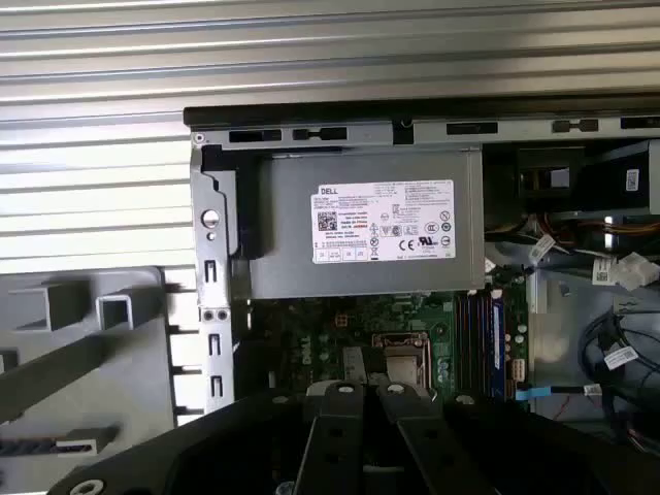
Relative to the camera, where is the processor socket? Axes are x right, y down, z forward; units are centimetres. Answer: (6.1, 9.0, 36.8)
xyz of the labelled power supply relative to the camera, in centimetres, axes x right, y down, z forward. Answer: (1.7, -1.1, 22.3)
